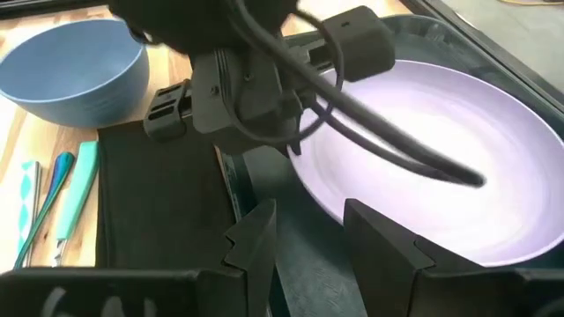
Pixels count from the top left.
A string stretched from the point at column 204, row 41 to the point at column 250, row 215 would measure 3.2 in.
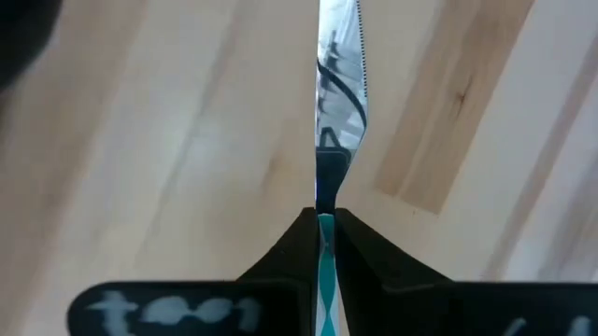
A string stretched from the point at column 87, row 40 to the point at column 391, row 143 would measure 5.0 in.
